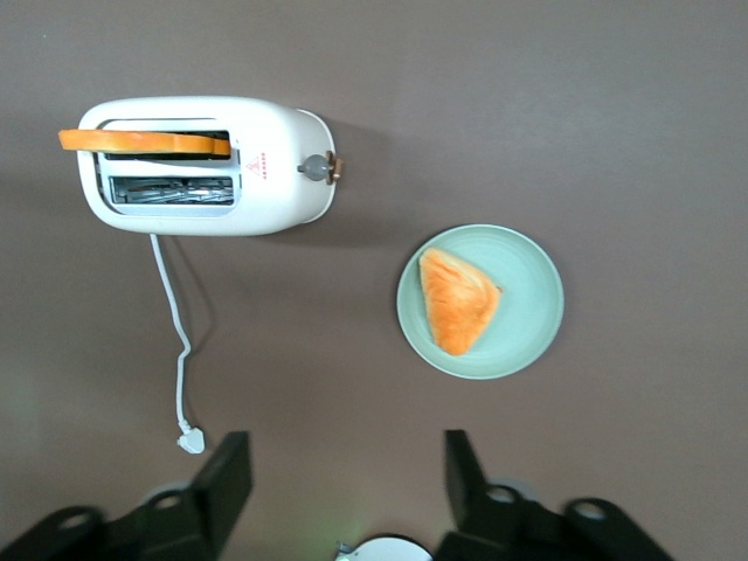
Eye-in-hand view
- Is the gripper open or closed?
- It is open.
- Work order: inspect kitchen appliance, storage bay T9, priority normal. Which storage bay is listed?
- Bay T9
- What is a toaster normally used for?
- It is used for browning slices of bread with heat.
- Relative to the gripper, is the toaster at <205, 164> on the left? Write 1 for yes and 0 for no.
- 1
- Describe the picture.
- A robot gripper is above a grey-brown surface holding a white toaster with a bread-like slice in one slot and a light green plate with a triangular piece of bread or pastry on it.
